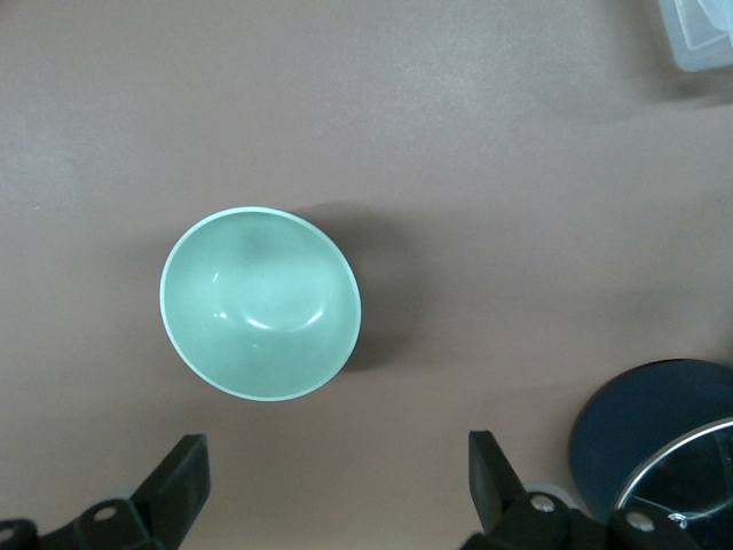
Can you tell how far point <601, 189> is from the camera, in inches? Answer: 12.0 in
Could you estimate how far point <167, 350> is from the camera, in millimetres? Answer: 363 mm
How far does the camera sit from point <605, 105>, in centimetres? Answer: 29.1 cm
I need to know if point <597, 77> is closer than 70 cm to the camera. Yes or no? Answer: Yes
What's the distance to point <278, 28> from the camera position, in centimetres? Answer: 29.1 cm
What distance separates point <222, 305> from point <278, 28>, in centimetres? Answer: 20.0 cm
